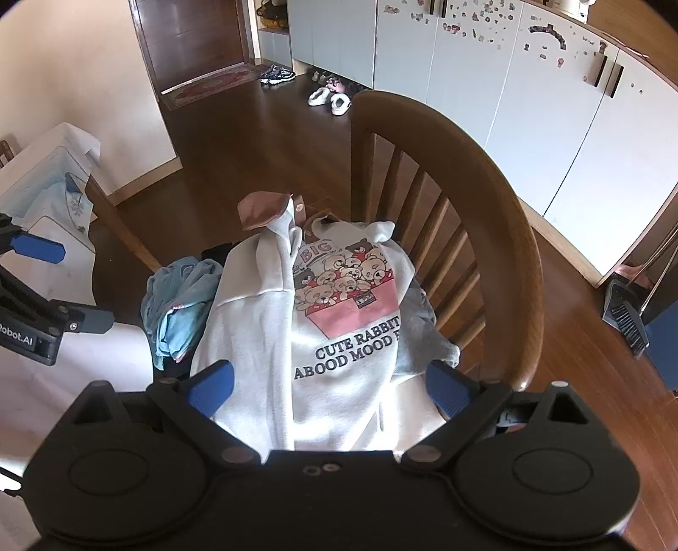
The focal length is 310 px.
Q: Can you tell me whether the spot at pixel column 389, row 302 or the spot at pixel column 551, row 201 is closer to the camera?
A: The spot at pixel column 389, row 302
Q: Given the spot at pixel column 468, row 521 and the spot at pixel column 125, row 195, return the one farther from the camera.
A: The spot at pixel column 125, row 195
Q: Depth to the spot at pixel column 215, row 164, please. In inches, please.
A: 59.7 inches
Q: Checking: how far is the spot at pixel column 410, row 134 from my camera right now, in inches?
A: 14.8 inches
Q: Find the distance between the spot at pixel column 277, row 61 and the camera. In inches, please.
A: 91.8 inches
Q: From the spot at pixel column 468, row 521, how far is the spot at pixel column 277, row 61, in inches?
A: 125.4 inches
